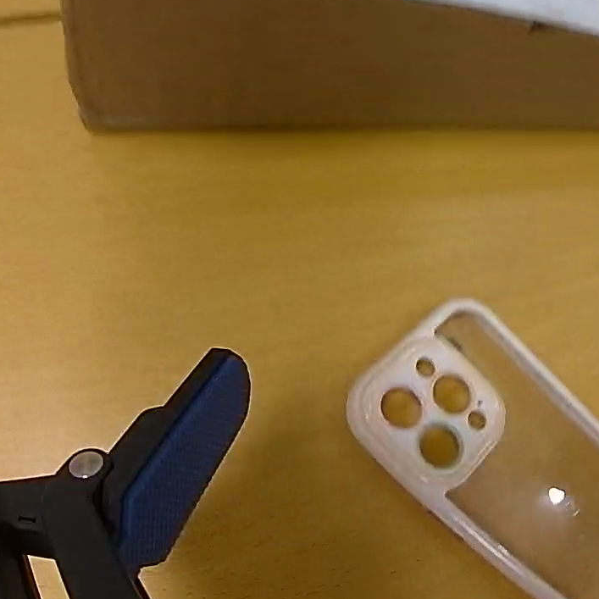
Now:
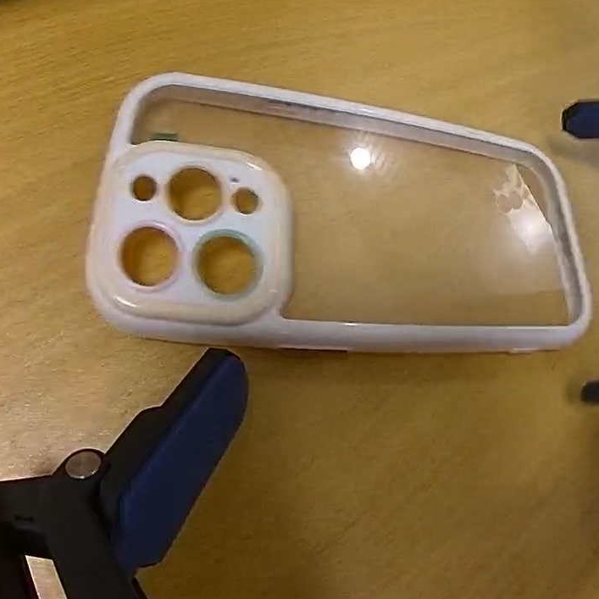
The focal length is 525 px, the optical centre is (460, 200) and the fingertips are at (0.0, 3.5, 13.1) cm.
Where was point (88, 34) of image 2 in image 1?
[342, 183]
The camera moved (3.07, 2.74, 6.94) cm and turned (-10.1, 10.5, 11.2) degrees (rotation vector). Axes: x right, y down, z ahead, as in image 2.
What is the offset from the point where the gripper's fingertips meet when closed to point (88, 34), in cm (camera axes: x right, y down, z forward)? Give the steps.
In image 1: (342, 183)
Lens distortion: too large to triangulate
Estimated depth ≈ 12.0 cm
Right of the camera ≈ -10.9 cm
Down from the camera ≈ -4.9 cm
Offset = (right, down, depth) - fingertips = (-10.9, -4.9, 12.0) - (0.0, 3.5, 13.1) = (-10.9, -8.4, -1.1) cm
Between the fingers? no
